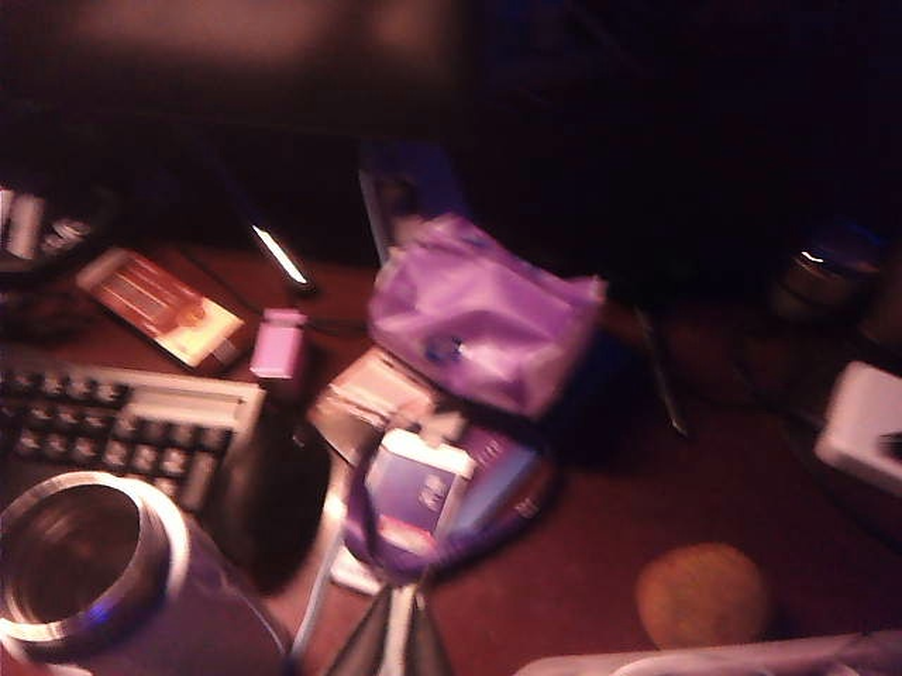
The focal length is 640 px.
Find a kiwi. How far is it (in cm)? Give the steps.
Position in the image: (701, 593)
Opposite edges: (636, 599), (768, 589)
Apparent size = √((768 - 636)² + (599 - 589)²) = 132 px
Real size ≈ 7.1 cm
Depth = focal length · real size / apparent size = 640 · 7.1 / 132 = 34.4 cm
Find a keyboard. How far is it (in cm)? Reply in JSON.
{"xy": [128, 424], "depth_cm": 42.3}
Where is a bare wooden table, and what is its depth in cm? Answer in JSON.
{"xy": [592, 493], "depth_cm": 43.3}
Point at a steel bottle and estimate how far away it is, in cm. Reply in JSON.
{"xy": [99, 578], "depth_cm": 22.2}
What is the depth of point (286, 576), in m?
0.403
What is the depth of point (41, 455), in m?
0.417
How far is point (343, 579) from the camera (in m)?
0.399
